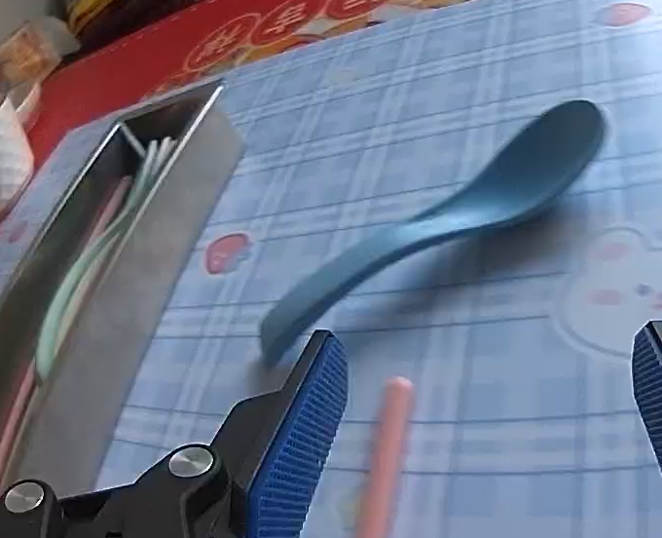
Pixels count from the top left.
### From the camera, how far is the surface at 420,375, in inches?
7.2 inches.

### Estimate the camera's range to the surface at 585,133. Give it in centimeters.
18.4 centimeters, roughly.

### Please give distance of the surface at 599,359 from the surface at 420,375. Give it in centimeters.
Around 5.5 centimeters, point to point.

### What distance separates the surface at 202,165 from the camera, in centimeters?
Roughly 29.7 centimeters.

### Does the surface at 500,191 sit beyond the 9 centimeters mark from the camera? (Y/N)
Y.

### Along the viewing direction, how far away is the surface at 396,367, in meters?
0.189 meters or so.

